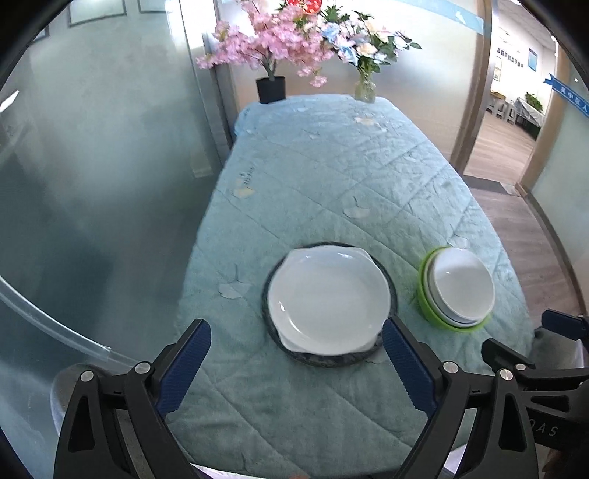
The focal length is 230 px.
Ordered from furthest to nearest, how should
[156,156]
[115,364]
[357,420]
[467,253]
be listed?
[156,156]
[115,364]
[467,253]
[357,420]

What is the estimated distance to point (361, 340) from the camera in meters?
0.231

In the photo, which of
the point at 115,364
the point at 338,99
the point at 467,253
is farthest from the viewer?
the point at 338,99

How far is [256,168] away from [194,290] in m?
0.305

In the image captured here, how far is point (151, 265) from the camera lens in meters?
0.712

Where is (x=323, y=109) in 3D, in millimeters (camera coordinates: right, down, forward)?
(100, -517, 681)

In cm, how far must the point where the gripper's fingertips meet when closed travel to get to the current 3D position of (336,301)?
16.1

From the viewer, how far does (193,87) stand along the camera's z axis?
678 millimetres

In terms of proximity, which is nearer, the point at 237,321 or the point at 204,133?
the point at 237,321

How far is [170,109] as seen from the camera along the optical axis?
0.655m

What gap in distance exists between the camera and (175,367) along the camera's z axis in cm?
7.1

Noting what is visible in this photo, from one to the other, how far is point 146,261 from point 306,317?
68.5 cm

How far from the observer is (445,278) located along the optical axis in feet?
0.793

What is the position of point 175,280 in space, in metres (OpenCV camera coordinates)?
(-0.496, 0.103, 0.847)

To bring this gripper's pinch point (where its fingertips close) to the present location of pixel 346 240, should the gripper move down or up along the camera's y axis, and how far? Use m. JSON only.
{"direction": "up", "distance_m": 0.059}

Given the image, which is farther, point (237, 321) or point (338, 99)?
point (338, 99)

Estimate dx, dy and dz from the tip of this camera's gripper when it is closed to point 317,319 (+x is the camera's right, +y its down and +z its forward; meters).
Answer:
(0.027, 0.043, 0.136)

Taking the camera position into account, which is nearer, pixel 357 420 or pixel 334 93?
pixel 357 420

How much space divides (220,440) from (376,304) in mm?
255

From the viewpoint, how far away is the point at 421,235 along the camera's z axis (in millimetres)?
341

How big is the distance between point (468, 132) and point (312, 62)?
37.52 inches

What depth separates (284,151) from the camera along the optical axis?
0.515 m

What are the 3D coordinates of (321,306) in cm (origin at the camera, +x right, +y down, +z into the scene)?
(3.3, 6.3, 27.8)

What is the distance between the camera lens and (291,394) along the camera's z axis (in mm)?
225

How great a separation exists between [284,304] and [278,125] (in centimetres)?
57.6

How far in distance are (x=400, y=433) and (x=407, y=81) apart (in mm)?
1296

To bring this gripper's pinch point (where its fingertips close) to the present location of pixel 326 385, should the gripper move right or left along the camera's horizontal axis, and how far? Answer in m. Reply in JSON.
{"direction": "right", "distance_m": 0.037}
